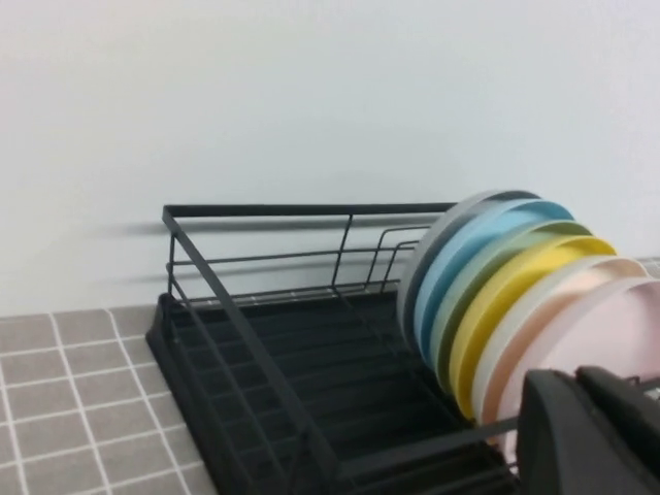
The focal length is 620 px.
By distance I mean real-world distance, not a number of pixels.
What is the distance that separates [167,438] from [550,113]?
50.1cm

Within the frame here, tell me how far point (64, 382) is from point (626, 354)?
452 mm

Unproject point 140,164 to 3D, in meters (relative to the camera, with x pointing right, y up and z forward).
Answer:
(-0.153, 0.075, 0.516)

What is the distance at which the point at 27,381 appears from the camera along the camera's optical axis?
0.49 m

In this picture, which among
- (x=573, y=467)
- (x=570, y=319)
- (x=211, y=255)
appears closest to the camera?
(x=573, y=467)

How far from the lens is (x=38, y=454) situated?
43.3 cm

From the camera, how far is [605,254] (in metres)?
0.51

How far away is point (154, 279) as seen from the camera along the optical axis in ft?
1.93

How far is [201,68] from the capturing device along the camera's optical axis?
19.37 inches

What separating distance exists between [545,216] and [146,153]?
1.104 feet

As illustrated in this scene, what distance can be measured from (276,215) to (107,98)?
180 millimetres

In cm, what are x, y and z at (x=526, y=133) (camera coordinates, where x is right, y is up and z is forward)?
(21.4, 13.1, 67.1)

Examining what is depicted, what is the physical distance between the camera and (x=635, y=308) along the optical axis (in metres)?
0.50

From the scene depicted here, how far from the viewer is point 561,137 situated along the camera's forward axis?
69.8 centimetres

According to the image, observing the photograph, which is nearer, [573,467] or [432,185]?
[573,467]

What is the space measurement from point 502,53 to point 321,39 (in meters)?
0.19

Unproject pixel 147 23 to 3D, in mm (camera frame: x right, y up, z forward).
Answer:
(-130, 169, 457)

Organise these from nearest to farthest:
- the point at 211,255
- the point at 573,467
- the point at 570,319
the point at 573,467 → the point at 570,319 → the point at 211,255

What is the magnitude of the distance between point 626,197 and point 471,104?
33.0 centimetres

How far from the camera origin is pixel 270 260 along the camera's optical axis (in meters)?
0.63

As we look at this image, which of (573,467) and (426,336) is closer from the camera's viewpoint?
(573,467)

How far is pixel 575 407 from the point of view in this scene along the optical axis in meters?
0.09
